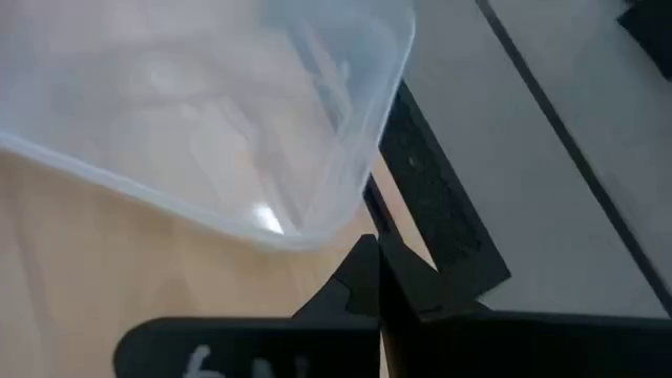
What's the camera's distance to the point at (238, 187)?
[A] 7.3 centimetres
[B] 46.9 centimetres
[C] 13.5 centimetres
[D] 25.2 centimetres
D
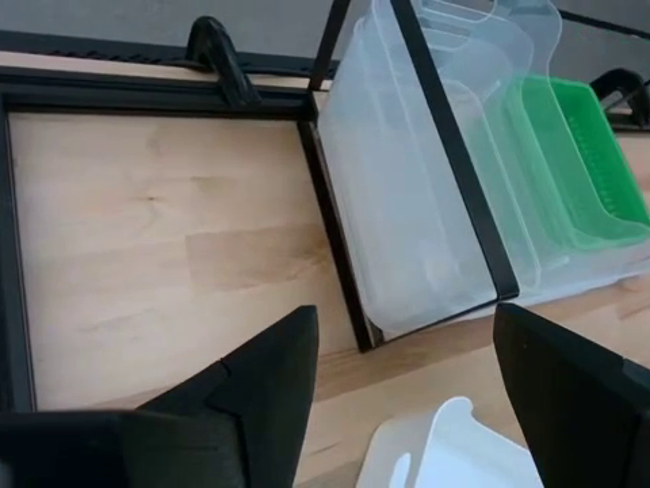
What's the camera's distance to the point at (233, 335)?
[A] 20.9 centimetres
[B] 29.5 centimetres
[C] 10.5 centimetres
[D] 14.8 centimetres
B
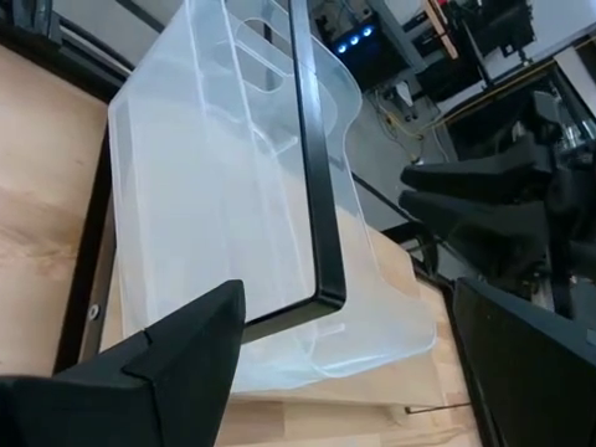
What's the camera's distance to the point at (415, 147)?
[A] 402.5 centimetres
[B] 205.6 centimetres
A
